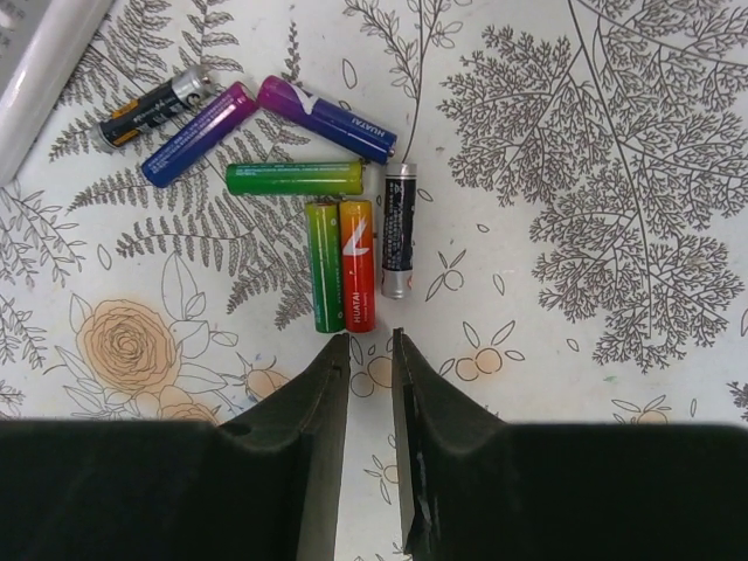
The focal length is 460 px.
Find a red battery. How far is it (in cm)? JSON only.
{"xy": [357, 236], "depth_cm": 14.3}
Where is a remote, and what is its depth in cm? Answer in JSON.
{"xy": [44, 34], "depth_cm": 13.2}
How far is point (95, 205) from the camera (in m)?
0.16
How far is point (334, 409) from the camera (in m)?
0.12
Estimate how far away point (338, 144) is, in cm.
14.0
